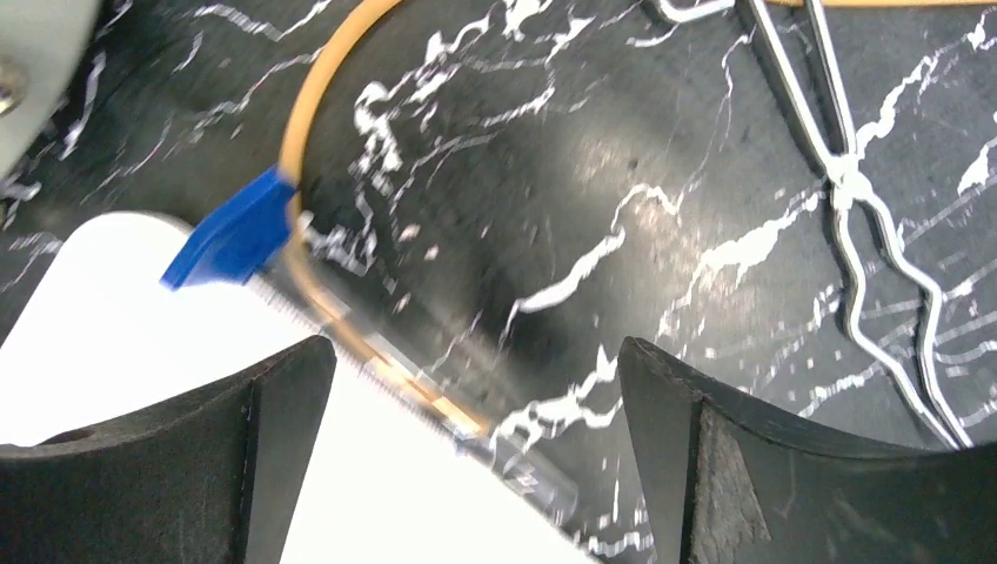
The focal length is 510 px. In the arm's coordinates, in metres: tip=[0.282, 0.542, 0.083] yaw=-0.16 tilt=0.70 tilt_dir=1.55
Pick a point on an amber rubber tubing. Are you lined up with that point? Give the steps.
Amber rubber tubing: at (308, 106)
Going straight down, the gripper lands at: (493, 306)
Error right in the image ≈ -0.068 m
Error up in the image ≈ 0.077 m
Image right, in the arm's axes = (cos(yaw), sin(yaw)) = (cos(-0.16), sin(-0.16)) = (0.987, -0.159)
Image up, in the arm's axes = (-sin(yaw), cos(yaw)) = (0.159, 0.987)
Move = error right × image right + error up × image up = -0.068 × (0.987, -0.159) + 0.077 × (0.159, 0.987) = (-0.055, 0.087) m
New position = tip + move = (0.282, 0.542) + (-0.055, 0.087) = (0.227, 0.629) m
Length of the move = √((-0.055)² + 0.087²) = 0.103 m
Lined up (within 0.02 m)? 0.103 ≥ 0.02, so no
